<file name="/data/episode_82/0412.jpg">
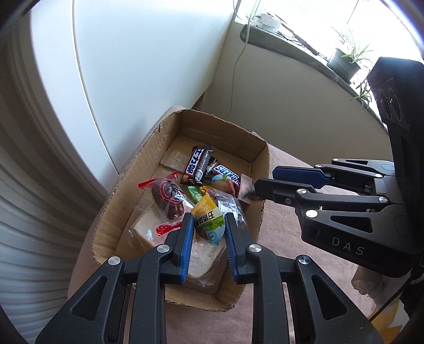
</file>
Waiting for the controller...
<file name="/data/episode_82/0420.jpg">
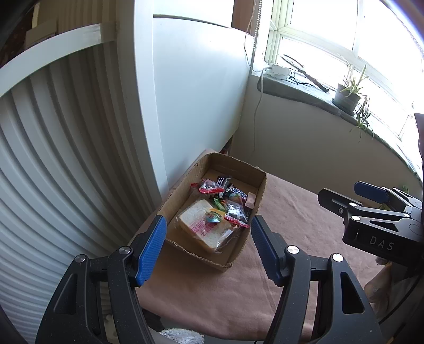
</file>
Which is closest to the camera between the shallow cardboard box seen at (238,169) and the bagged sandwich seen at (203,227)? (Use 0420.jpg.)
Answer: the bagged sandwich
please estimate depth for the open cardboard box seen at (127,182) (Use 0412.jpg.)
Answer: ~182 mm
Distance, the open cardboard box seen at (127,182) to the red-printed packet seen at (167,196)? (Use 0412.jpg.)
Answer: ~59 mm
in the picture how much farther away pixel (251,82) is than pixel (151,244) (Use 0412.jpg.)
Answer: ~425 mm
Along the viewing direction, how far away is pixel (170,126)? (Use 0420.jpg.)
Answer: ~311 mm
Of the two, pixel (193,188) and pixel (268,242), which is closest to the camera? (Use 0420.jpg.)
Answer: pixel (268,242)
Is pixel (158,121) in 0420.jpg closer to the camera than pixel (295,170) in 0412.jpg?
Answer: nope
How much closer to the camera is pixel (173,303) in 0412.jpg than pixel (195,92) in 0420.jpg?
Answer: 218 mm
